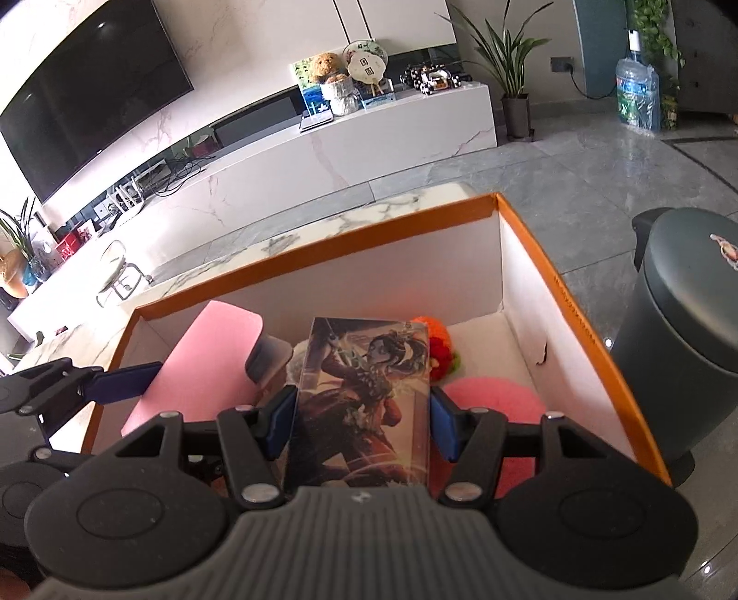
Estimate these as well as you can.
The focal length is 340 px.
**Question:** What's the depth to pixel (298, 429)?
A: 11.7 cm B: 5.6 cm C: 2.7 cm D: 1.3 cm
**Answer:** A

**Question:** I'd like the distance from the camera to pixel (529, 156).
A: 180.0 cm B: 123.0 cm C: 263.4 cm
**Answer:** B

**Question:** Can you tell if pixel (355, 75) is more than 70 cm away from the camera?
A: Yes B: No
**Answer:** A

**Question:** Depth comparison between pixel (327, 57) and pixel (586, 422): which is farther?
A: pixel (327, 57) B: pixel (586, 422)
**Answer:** A

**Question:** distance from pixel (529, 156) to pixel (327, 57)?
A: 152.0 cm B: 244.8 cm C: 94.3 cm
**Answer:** C

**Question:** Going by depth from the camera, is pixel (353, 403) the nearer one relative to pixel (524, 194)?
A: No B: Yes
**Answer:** B

